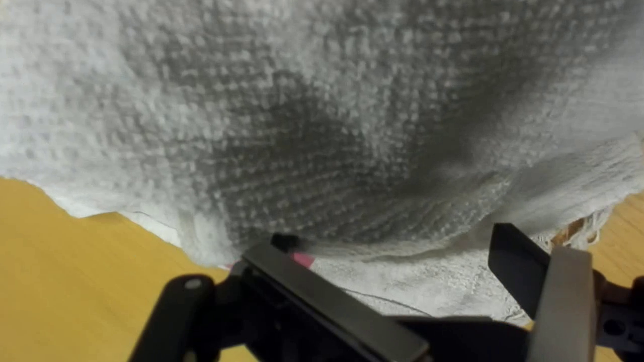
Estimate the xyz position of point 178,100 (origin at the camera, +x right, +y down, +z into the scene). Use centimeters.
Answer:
(-3.7, -2.1, 9.5)

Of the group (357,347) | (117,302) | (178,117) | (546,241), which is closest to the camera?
(357,347)

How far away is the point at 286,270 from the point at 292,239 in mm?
30

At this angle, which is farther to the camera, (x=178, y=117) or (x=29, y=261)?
(x=29, y=261)

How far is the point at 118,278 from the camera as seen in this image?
0.984 feet

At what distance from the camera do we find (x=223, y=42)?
0.290 ft

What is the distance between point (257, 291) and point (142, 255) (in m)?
0.22

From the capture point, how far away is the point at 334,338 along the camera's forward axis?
0.08 m

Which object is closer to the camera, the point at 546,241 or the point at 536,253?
the point at 536,253

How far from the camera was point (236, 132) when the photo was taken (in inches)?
4.00

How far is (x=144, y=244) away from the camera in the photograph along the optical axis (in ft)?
0.91

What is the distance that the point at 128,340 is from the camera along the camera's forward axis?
0.33m

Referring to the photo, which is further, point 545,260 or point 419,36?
point 545,260

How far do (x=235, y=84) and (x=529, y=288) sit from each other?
0.12 metres

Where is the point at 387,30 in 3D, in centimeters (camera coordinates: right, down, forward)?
(1.5, -3.6, 8.7)

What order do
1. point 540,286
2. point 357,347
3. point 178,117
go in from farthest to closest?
point 540,286
point 178,117
point 357,347

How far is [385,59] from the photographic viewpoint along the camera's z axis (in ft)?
0.30

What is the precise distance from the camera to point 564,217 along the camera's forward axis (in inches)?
6.60

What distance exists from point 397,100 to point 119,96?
0.07m

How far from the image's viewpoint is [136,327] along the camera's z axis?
1.043 feet

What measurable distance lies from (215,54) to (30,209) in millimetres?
306

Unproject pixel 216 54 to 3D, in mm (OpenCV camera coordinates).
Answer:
(-26, -31, 89)

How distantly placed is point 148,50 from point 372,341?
0.08 m
